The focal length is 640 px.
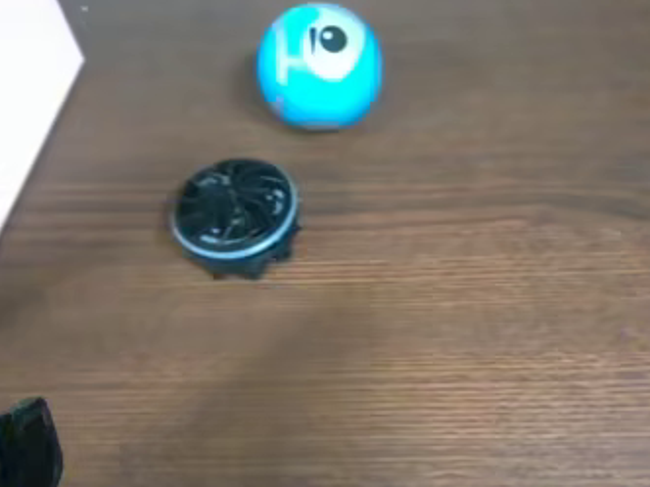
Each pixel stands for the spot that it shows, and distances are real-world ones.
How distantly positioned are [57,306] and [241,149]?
0.364 feet

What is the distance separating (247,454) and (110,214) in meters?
0.135

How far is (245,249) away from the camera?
25.8 cm

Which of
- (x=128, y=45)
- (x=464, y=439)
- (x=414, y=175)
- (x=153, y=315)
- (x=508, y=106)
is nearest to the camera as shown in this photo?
(x=464, y=439)

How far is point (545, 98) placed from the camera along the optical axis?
0.325m

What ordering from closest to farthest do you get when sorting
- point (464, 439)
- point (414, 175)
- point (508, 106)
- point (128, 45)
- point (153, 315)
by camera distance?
point (464, 439), point (153, 315), point (414, 175), point (508, 106), point (128, 45)

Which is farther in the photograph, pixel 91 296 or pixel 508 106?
pixel 508 106

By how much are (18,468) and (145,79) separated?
0.299 meters

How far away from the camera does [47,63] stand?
0.338 metres

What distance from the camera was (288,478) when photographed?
0.743 ft

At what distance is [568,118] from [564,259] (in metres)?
0.088

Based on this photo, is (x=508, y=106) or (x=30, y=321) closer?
(x=30, y=321)

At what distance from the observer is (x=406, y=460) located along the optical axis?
0.226m

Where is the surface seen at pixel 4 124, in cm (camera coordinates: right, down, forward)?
(-15.0, -5.6, 30.3)

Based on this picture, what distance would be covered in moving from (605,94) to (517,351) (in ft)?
0.527

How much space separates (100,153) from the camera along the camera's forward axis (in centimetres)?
32.7

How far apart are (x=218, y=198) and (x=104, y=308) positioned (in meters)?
0.065

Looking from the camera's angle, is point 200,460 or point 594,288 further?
point 594,288

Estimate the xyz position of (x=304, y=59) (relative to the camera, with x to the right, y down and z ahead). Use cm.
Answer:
(-0.9, -8.1, 27.7)

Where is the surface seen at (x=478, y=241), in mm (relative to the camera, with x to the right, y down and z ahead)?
(68, -1, 276)

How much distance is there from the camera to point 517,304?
0.842 ft

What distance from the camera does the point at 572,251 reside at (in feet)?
0.882

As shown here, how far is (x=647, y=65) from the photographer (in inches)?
13.10
